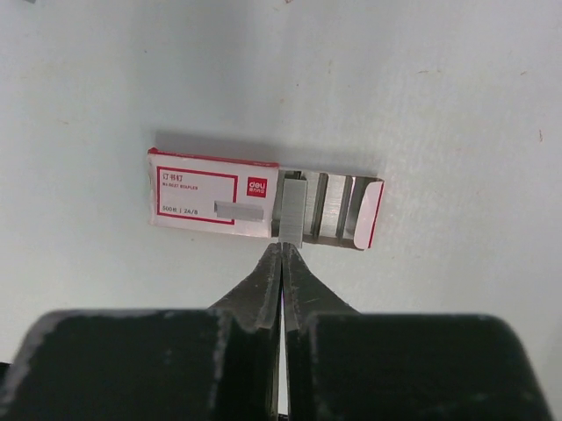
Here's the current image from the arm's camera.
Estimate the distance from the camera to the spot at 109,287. approximately 0.204 m
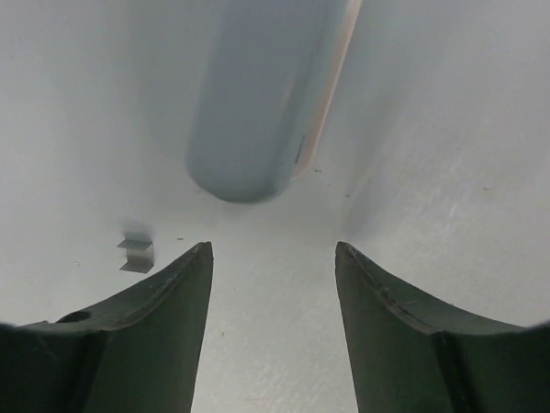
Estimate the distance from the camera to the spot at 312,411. approximately 0.196 m
